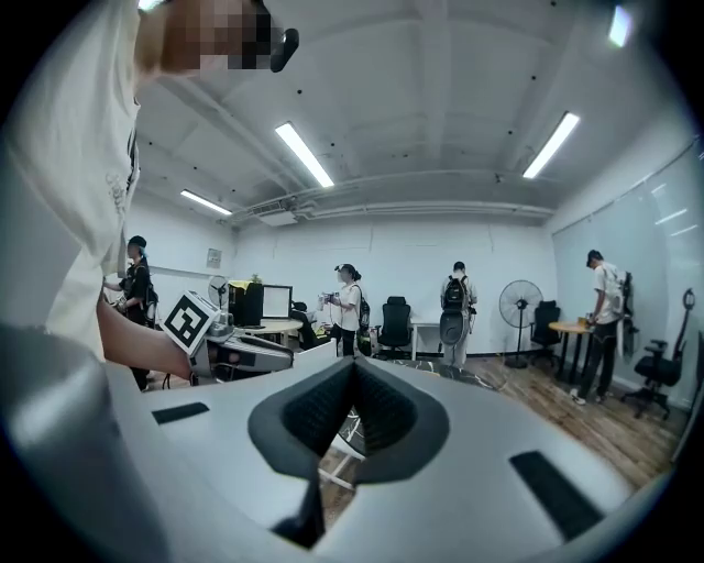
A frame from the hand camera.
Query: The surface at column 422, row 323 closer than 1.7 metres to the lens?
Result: no
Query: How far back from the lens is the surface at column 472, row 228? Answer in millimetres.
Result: Close to 2789 millimetres.
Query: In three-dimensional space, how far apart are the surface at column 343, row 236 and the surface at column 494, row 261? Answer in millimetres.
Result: It comes to 3092 millimetres.
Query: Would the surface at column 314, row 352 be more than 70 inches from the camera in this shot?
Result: no
